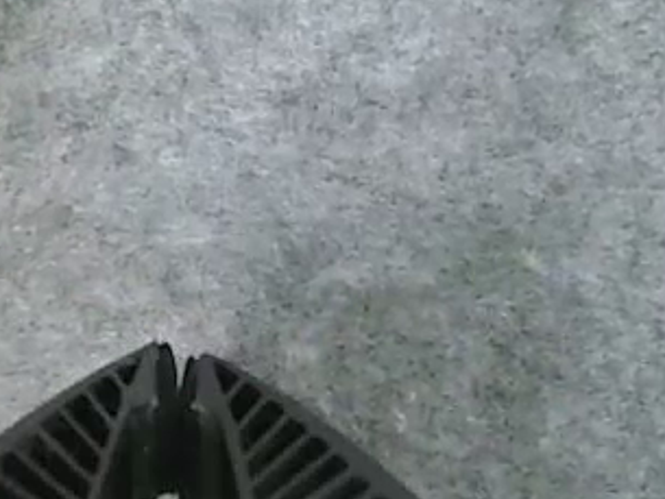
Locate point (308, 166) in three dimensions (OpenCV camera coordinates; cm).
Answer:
(-0.5, -1.7, 19.6)

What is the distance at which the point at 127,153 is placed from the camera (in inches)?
7.71

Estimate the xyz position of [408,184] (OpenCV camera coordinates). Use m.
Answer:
(0.015, -0.013, 0.195)

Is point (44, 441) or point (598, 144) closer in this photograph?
point (44, 441)

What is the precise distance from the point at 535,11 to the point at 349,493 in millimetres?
135

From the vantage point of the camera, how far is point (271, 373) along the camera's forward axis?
0.596ft

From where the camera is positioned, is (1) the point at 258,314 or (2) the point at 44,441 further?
(1) the point at 258,314

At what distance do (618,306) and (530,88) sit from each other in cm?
4.7

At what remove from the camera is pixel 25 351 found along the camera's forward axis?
0.598 ft

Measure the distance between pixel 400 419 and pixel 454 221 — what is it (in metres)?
0.040

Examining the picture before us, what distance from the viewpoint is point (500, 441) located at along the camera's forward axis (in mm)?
179

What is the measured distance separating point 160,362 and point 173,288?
62 mm

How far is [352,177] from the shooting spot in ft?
0.640

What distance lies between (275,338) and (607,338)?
0.199 ft

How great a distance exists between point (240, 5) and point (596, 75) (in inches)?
2.95

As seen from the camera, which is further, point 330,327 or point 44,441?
point 330,327

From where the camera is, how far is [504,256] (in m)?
0.190

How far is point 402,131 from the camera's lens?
19.9cm

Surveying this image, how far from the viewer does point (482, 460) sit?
178mm

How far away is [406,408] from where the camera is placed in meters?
0.180

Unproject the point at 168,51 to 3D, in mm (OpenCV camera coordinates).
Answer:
(-34, -42, 204)
